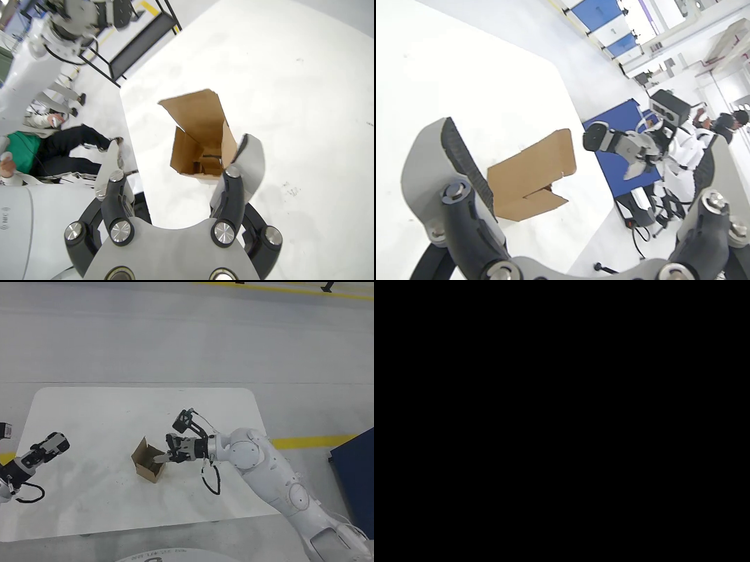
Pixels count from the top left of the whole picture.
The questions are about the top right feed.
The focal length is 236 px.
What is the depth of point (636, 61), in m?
6.886
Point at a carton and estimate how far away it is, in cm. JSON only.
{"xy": [532, 174], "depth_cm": 35.4}
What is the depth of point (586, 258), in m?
1.764
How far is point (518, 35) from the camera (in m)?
2.497
